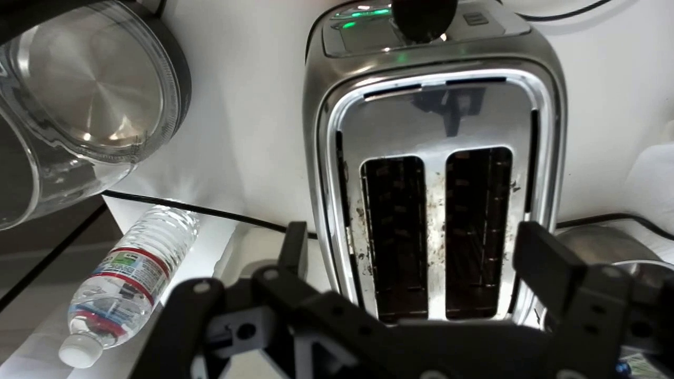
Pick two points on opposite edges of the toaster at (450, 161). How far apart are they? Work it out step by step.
Physical size ≈ 14.3 cm
Edges: (307, 161), (563, 161)
Size in pixels = 563 − 307 = 256 px
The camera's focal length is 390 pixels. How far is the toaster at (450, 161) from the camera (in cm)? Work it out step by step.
Depth = focal length × physical size ÷ size in pixels = 390 × 14.3 ÷ 256 = 21.8 cm
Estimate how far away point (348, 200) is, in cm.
23.5
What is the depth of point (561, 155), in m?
0.214
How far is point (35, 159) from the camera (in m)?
0.215
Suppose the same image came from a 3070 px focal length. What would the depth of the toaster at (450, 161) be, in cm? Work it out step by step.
Depth = focal length × physical size ÷ size in pixels = 3070 × 14.3 ÷ 256 = 171.5 cm
